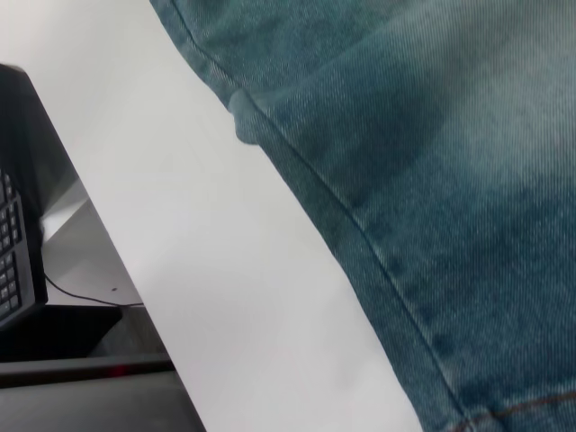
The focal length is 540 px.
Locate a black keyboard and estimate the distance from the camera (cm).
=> (14, 252), 69.8 cm
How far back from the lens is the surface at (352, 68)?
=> 22.4 cm or so.
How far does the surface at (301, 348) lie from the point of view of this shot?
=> 24.4 cm from the camera.
